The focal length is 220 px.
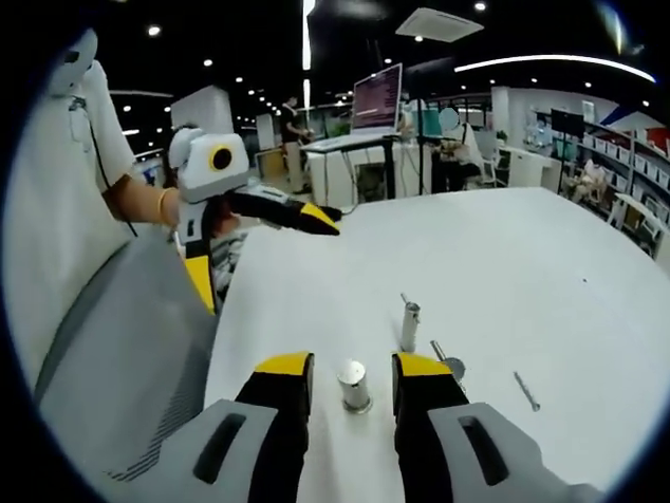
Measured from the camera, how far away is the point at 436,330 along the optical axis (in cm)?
22.2

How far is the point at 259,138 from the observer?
4835mm

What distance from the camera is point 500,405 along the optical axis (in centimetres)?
12.5

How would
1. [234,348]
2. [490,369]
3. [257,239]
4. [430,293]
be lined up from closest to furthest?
[490,369] < [234,348] < [430,293] < [257,239]

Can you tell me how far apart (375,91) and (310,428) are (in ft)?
2.926

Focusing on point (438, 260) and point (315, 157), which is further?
point (315, 157)

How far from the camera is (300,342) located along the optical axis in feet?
0.779

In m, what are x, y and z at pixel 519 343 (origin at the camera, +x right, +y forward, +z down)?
(0.206, 0.172, 0.103)

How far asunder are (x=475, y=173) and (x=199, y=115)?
4.605 meters

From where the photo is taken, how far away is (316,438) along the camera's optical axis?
140mm

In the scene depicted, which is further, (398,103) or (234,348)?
(398,103)

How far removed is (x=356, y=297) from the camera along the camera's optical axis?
29.1 cm

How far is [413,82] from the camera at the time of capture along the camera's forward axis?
1414 millimetres

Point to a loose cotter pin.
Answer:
[525, 391]

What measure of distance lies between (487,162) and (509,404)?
243.6 centimetres

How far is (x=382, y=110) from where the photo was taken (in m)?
0.630

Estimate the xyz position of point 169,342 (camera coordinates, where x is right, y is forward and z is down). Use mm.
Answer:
(-205, 204, 110)

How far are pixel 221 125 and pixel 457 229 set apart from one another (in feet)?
15.302
